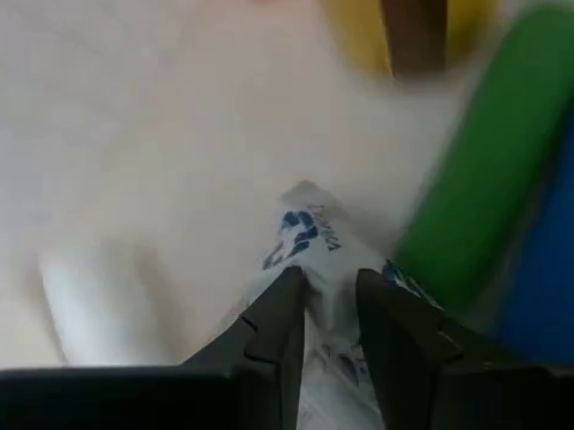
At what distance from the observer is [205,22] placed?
209 mm

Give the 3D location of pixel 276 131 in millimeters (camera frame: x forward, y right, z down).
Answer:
(183, -5, -39)

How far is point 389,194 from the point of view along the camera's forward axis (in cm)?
16.0

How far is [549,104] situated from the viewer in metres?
0.125

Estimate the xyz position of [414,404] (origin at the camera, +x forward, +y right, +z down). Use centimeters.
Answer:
(6.6, 2.2, 3.3)

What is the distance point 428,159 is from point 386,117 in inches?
1.02

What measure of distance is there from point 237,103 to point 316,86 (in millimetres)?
41

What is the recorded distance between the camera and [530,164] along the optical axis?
127 mm

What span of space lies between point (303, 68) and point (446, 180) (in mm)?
89

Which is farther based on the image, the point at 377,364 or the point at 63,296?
the point at 63,296

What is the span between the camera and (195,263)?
0.617 feet

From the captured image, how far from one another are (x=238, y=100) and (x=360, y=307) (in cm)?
13.2

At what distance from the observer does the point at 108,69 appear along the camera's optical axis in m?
0.235

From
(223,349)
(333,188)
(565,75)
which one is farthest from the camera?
(333,188)

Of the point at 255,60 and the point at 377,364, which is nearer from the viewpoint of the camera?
the point at 377,364

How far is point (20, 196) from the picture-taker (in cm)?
24.8

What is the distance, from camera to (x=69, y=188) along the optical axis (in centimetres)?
23.1

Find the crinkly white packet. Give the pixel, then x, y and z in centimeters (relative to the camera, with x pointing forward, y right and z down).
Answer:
(313, 250), at (10.5, 0.7, 1.0)
